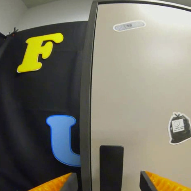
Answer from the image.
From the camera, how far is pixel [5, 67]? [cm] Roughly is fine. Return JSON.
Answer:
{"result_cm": 80}
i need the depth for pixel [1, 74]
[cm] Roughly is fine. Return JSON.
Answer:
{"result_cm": 78}
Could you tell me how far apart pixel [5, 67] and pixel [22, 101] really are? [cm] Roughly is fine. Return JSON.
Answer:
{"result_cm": 36}
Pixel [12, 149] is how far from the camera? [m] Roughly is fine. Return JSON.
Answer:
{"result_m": 0.66}
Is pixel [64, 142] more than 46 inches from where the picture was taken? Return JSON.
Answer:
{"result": false}
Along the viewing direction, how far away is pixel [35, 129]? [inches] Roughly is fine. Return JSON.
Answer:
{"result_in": 28}
